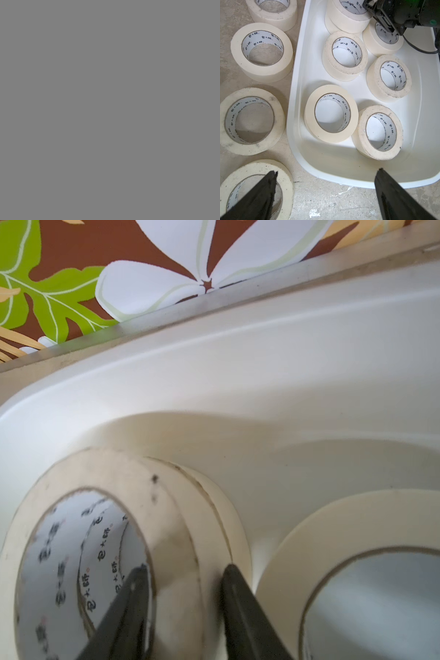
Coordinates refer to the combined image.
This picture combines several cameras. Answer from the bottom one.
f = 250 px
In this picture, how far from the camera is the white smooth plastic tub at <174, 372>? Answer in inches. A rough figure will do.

Along the camera's viewing axis, the white smooth plastic tub at <174, 372> is 4 inches out.

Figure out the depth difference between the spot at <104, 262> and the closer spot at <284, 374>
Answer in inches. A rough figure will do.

Relative to the camera, the spot at <104, 262> is deeper than the spot at <284, 374> by 4 inches.

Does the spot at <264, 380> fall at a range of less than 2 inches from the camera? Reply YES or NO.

NO.

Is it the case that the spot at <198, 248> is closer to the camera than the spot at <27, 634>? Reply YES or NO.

NO.

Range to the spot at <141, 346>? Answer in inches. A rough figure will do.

In camera coordinates, the spot at <141, 346> has a depth of 4 inches.

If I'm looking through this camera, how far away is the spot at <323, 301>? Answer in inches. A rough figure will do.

The spot at <323, 301> sits 3 inches from the camera.

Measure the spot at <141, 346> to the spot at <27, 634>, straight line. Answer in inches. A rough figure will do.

Measured point to point, the spot at <141, 346> and the spot at <27, 634> are 5 inches apart.

